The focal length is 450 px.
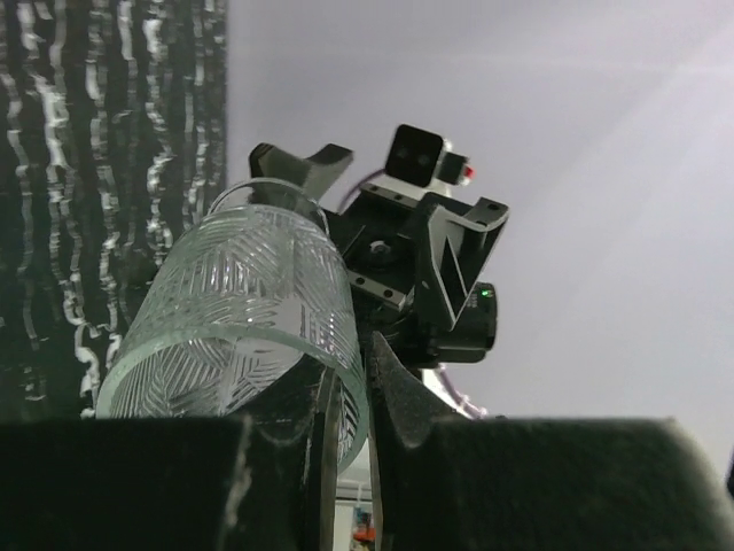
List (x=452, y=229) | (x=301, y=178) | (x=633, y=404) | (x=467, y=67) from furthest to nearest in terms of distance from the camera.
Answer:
1. (x=633, y=404)
2. (x=467, y=67)
3. (x=301, y=178)
4. (x=452, y=229)

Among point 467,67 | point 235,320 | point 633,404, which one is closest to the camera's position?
point 235,320

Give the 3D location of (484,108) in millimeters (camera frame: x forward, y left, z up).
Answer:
(737, -207, 280)

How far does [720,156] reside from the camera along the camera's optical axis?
2.315ft

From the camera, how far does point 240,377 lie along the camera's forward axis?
0.144 meters

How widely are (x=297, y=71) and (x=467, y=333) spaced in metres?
0.584

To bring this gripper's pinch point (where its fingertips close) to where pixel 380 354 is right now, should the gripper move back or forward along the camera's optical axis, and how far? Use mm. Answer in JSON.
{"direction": "back", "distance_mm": 32}

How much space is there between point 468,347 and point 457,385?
49.3 centimetres

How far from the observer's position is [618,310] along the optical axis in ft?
2.539

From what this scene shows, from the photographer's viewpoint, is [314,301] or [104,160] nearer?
[314,301]

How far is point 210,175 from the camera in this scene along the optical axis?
0.660 meters

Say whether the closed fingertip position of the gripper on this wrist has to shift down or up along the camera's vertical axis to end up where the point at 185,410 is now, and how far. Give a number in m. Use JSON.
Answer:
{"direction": "down", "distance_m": 0.019}

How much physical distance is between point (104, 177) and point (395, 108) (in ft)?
1.607

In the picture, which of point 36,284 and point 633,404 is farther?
point 633,404

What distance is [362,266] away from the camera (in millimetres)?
306

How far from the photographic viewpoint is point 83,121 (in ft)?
1.223

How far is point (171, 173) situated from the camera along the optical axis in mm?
537

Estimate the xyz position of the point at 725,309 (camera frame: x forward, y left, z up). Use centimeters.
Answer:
(75.9, -62.7, -5.2)

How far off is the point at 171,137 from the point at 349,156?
0.307 metres

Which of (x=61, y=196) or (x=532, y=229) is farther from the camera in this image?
(x=532, y=229)

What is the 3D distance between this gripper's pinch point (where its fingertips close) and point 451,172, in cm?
23.9

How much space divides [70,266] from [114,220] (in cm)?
7.4

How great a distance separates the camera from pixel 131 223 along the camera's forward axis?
45.6 cm

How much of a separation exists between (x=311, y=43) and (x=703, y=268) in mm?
755

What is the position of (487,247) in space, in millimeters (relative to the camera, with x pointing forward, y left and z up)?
(286, -82, 20)

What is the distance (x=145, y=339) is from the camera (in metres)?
0.101

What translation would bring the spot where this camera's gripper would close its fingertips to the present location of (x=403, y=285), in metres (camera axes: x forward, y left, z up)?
(0.147, -0.031, 0.015)
